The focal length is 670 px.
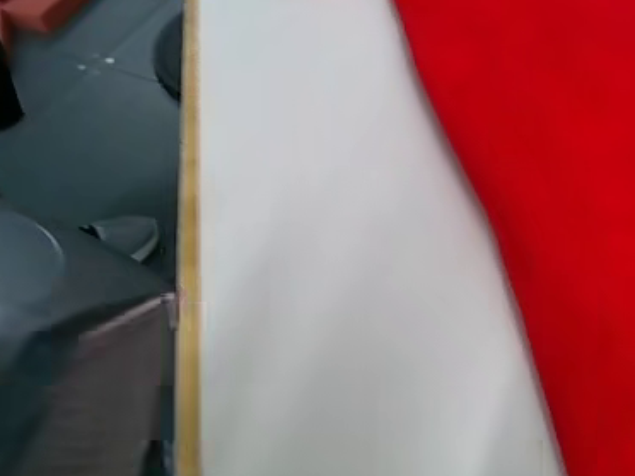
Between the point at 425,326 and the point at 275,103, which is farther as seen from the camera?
the point at 275,103

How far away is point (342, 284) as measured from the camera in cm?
17.6

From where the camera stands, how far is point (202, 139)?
0.715 ft

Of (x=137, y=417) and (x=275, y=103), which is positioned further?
(x=275, y=103)

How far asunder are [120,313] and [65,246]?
312mm

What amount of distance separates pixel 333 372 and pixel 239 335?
0.027 meters

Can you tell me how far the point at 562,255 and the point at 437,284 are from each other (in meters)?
0.034

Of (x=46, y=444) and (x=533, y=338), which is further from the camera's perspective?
(x=533, y=338)

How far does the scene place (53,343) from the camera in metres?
0.077

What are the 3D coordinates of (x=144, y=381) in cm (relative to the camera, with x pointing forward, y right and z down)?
(9.4, -2.4, 2.0)

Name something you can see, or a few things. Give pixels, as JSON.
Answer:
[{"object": "floor", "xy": [89, 96]}]

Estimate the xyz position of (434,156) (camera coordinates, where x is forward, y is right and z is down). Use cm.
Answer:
(19.8, 3.5, -2.4)

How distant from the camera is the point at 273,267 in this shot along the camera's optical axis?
0.600ft

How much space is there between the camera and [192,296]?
18.1 cm

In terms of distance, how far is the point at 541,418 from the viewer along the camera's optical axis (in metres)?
0.145

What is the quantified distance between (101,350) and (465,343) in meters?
0.100

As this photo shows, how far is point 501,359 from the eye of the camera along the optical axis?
6.09 inches

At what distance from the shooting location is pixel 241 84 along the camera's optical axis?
9.16 inches
